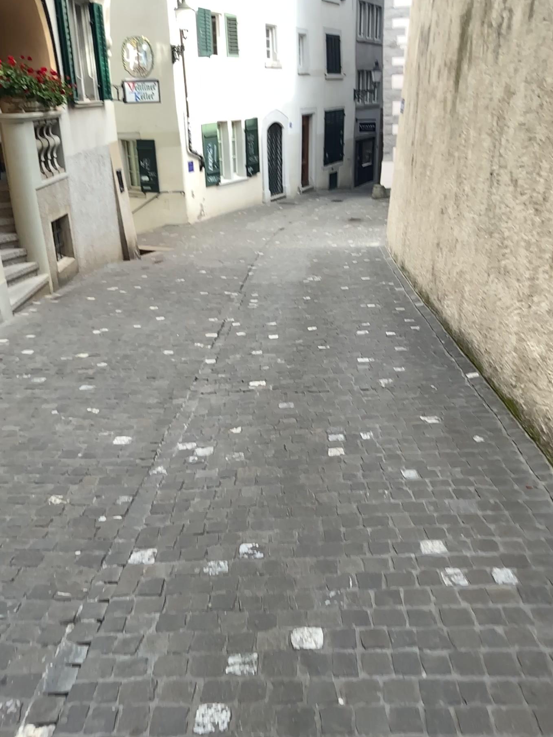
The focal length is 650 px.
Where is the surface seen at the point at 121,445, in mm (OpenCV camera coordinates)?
(-896, 447, 3763)

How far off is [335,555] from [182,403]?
213 centimetres

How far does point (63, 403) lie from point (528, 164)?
3311 millimetres

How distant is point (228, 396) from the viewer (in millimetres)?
4525

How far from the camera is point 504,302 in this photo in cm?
410

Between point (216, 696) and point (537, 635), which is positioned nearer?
point (216, 696)

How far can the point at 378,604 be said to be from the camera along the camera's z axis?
2255 millimetres

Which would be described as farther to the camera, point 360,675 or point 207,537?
point 207,537

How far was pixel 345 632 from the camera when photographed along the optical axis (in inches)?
83.6

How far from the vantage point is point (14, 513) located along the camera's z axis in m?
3.00

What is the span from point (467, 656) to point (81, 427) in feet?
9.10

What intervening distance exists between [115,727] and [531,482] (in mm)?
2179

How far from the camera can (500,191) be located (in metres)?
4.20

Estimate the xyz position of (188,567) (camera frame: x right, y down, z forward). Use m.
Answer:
(-0.34, 0.78, 2.54)

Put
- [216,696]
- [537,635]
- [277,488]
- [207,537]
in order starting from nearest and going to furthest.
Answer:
1. [216,696]
2. [537,635]
3. [207,537]
4. [277,488]

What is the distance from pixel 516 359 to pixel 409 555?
179 cm

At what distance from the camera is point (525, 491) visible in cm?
304

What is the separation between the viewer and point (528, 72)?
371 centimetres

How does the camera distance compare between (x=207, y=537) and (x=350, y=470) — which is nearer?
(x=207, y=537)

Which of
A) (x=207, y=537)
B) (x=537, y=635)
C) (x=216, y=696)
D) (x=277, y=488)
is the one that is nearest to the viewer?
(x=216, y=696)

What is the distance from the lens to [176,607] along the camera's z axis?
7.57 feet

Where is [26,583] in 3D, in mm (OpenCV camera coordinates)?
(-945, 814, 2467)

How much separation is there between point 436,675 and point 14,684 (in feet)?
4.15
